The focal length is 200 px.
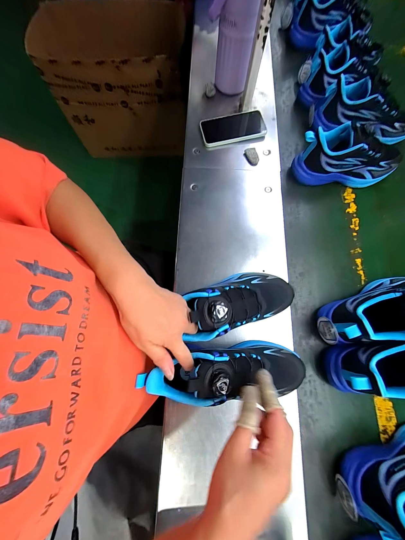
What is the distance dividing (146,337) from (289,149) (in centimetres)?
57.9

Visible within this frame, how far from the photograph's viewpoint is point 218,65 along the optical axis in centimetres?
49.0

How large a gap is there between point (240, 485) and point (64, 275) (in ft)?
0.787

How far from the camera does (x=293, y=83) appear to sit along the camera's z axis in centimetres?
59.9

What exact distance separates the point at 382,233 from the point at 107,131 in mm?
1458

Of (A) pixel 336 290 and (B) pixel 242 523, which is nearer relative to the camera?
(B) pixel 242 523

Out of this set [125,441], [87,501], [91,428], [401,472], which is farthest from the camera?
[125,441]

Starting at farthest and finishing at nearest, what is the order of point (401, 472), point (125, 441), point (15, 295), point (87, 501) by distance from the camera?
point (125, 441), point (87, 501), point (401, 472), point (15, 295)

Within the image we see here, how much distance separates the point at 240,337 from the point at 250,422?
178 millimetres

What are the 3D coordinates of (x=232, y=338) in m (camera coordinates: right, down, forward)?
(0.059, 0.132, 0.379)

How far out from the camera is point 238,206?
450mm

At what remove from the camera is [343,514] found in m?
0.332

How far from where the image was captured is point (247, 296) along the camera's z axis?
31.5cm

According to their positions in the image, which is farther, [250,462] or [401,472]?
[401,472]

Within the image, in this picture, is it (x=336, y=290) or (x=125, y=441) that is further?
(x=125, y=441)

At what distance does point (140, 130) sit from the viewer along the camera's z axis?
3.847ft

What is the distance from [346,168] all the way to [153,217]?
116.6cm

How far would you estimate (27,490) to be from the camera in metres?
0.120

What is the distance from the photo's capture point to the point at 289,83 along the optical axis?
598 mm

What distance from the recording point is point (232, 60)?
1.547 ft

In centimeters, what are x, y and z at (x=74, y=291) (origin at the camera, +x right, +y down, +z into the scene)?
(-11.8, 1.9, 18.1)

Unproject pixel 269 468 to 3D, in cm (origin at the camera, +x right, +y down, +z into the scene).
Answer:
(6.0, 17.7, 17.4)

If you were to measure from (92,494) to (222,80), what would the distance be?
1.256 metres
